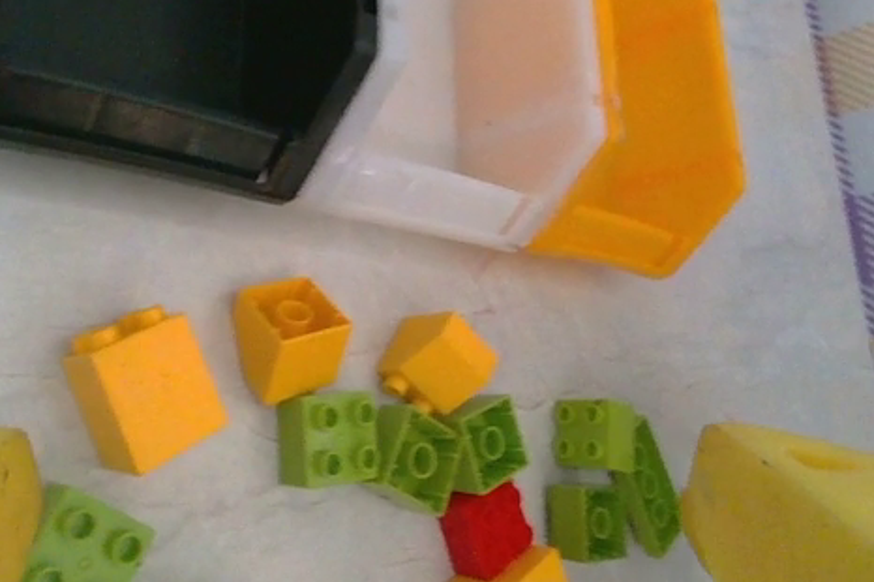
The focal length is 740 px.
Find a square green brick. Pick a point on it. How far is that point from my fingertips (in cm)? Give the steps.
Where the fingertips would meet: at (363, 465), depth ≈ 9.3 cm
Square green brick: at (327, 428), depth ≈ 26.0 cm
Forward = object depth − fingertip depth = 26.0 − 9.3 = 16.7 cm
Right of the fingertips ≈ -1.1 cm
Down from the fingertips ≈ 5.0 cm
Distance = √(forward² + right² + down²) = √(16.7² + (-1.1)² + 5.0²) = 17.5 cm
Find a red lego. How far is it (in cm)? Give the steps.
Location: (486, 530)
Edges: (477, 496), (500, 576)
Apparent span = √((500 − 477)² + (576 − 496)²) = 83 px
Physical span ≈ 3.3 cm
Depth = focal length × physical span / apparent span = 740 × 3.3 / 83 = 29.4 cm
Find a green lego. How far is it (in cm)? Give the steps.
Location: (486, 423)
Edges: (480, 397), (493, 489)
Apparent span = √((493 − 480)² + (489 − 397)²) = 93 px
Physical span ≈ 3.7 cm
Depth = focal length × physical span / apparent span = 740 × 3.7 / 93 = 29.4 cm
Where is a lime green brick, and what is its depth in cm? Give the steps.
Location: (586, 517)
Edges: (586, 487), (586, 562)
Apparent span = 562 − 487 = 75 px
Physical span ≈ 3.2 cm
Depth = focal length × physical span / apparent span = 740 × 3.2 / 75 = 31.6 cm
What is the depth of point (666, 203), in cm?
40.4
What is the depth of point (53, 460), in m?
0.226
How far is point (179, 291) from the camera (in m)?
0.264
